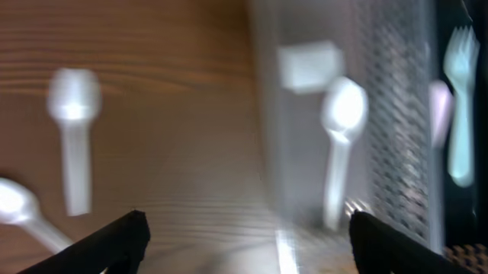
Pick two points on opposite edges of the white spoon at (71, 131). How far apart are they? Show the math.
True size ≈ 15.0 cm
Edge pixels: (64, 197), (78, 69)
Apparent size = sqrt((78 - 64)^2 + (197 - 69)^2) = 129 px
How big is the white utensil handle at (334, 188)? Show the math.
True size ≈ 10.3 cm
Edge pixels: (330, 228), (340, 142)
Apparent size = sqrt((340 - 330)^2 + (228 - 142)^2) = 87 px
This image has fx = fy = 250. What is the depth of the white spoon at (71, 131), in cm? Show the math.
Depth = focal length * true size / apparent size = 250 * 15.0 / 129 = 29.1 cm
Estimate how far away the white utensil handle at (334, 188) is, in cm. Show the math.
Depth = focal length * true size / apparent size = 250 * 10.3 / 87 = 29.6 cm
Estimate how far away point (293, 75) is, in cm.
27.6
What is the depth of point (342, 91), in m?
0.276
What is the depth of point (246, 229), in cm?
29.2
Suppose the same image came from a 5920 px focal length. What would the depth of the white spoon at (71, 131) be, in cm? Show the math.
Depth = focal length * true size / apparent size = 5920 * 15.0 / 129 = 688.4 cm
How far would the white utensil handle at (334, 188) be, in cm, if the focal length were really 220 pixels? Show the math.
Depth = focal length * true size / apparent size = 220 * 10.3 / 87 = 26.0 cm
